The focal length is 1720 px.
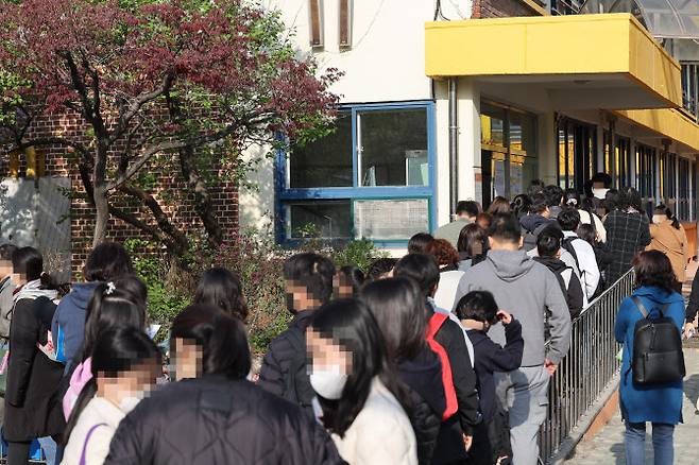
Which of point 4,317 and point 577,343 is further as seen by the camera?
point 577,343

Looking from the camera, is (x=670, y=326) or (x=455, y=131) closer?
(x=670, y=326)

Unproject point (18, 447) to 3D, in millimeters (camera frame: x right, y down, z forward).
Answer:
(-2149, 1397, 11173)

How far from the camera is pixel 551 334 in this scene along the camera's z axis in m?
11.8

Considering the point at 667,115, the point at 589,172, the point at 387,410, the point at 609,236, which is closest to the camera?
the point at 387,410

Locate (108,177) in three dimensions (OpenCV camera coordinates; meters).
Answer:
(-3.24, -0.74, 23.19)

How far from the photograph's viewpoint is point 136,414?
196 inches

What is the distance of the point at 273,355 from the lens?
797cm

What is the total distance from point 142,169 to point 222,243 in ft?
5.63

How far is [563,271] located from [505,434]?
2.90 meters

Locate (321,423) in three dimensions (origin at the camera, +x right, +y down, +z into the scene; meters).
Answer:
(-0.10, 0.65, 5.89)

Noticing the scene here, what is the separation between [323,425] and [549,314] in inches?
240

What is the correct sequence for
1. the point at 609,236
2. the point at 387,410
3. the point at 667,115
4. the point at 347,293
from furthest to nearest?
the point at 667,115 > the point at 609,236 > the point at 347,293 > the point at 387,410

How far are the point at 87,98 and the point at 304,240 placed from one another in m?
5.59

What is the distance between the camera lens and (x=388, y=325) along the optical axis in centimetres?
678

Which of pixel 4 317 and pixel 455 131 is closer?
pixel 4 317

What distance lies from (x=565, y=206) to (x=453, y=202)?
5.00 metres

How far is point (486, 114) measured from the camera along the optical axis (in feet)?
83.8

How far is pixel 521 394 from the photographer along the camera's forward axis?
38.8ft

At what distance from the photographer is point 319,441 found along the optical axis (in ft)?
16.9

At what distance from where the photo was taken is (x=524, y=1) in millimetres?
26796

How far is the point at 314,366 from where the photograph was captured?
5.62 metres

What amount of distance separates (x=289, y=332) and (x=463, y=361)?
982mm
